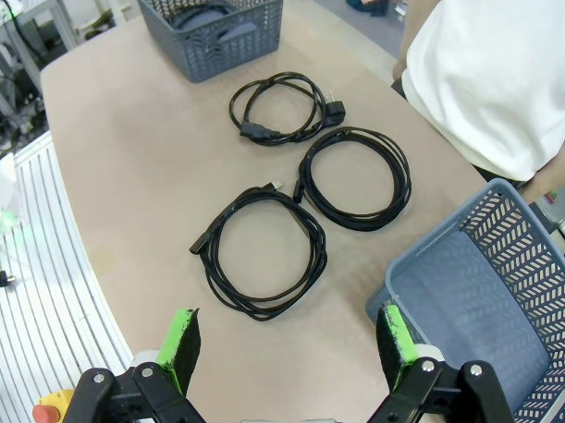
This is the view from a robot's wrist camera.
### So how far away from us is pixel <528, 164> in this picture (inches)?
~17.9 inches

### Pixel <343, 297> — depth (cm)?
~41.5 centimetres

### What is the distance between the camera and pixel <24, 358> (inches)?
~18.8 inches

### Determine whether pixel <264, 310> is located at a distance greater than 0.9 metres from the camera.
no

